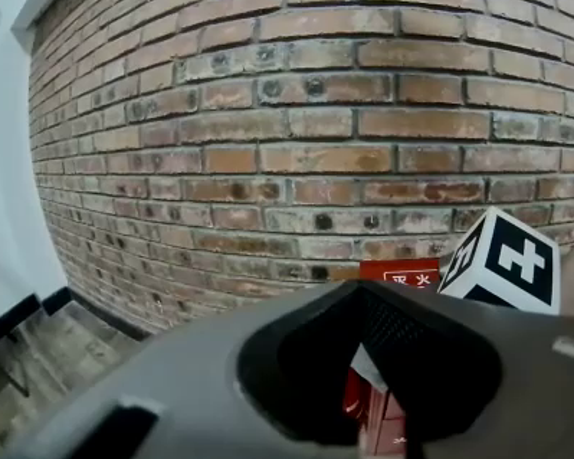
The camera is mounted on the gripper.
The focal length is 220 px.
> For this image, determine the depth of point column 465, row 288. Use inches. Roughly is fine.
around 4 inches
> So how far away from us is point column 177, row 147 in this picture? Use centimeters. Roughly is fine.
around 44 centimeters
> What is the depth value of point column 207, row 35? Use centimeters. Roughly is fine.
around 32 centimeters
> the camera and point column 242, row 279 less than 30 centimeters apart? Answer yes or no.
no
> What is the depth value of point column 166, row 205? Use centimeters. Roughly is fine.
around 51 centimeters
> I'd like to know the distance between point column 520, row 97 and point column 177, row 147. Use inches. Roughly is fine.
around 27 inches
